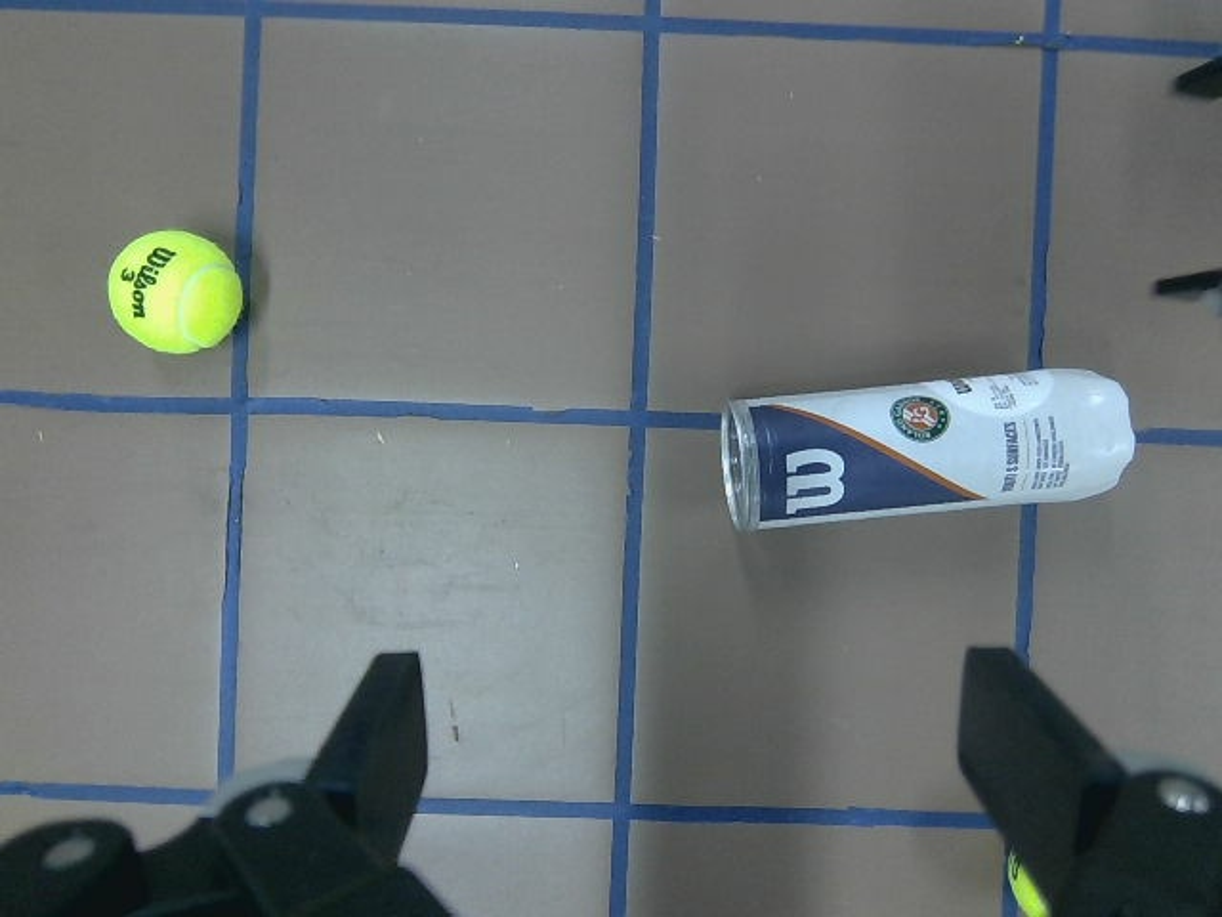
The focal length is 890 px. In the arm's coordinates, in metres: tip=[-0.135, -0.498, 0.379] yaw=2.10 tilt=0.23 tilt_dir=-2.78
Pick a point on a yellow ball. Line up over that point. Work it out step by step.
Yellow ball: pixel (174, 291)
Spot straight below the gripper: (637, 529)
Error right in the image ≈ -0.248 m
Error up in the image ≈ 0.133 m
Image right, in the arm's axes = (cos(yaw), sin(yaw)) = (cos(2.10), sin(2.10)) = (-0.505, 0.863)
Image up, in the arm's axes = (-sin(yaw), cos(yaw)) = (-0.863, -0.505)
Move = error right · image right + error up · image up = -0.248 · (-0.505, 0.863) + 0.133 · (-0.863, -0.505) = (0.010, -0.281) m
New position = tip + move = (-0.135, -0.498) + (0.010, -0.281) = (-0.125, -0.779) m
Length of the move = √(0.010² + (-0.281)²) = 0.281 m
Lined up already (within 0.02 m)? 0.281 ≥ 0.02, so no
